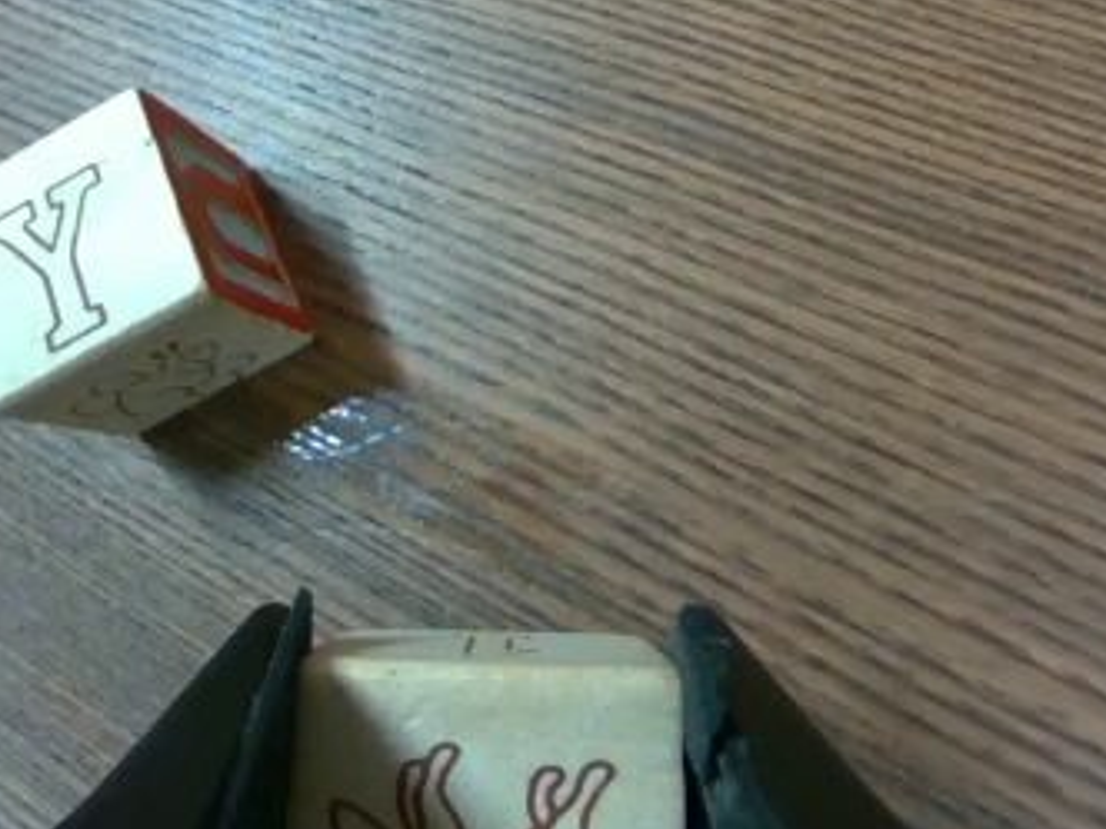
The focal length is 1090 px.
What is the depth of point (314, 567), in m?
0.140
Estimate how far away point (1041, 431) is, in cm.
12.1
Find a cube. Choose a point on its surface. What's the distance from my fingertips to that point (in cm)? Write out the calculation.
Where the fingertips would meet: pixel (490, 660), depth: about 9.5 cm
Cube: pixel (128, 301), depth: about 12.2 cm
Forward = object depth - fingertip depth = 12.2 - 9.5 = 2.7 cm
Right of the fingertips: about -4.1 cm
Down from the fingertips: about -3.1 cm
Total distance = sqrt(forward^2 + right^2 + down^2) = sqrt(2.7^2 + (-4.1)^2 + (-3.1)^2) = 5.8 cm
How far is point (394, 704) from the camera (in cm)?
8.0
